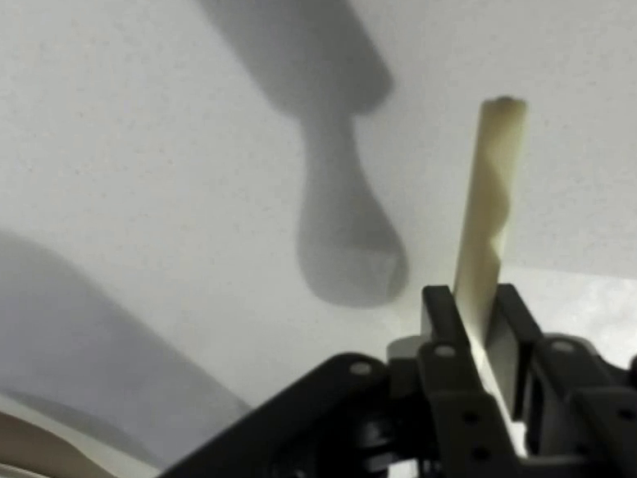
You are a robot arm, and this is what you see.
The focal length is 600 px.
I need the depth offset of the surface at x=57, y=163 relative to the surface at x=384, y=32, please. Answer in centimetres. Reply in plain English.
Around 3.2 cm deeper.
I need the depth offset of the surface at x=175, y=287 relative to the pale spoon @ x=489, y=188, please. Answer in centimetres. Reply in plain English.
Around 6.7 cm deeper.
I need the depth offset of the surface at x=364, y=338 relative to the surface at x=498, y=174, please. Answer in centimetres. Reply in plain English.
Around 8.2 cm deeper.
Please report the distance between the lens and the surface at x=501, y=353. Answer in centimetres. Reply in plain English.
Close to 15.0 cm.
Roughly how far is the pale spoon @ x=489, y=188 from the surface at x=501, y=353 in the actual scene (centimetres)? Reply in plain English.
It comes to 4.2 cm.
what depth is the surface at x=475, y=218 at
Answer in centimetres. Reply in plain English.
Roughly 15.3 cm from the viewpoint.
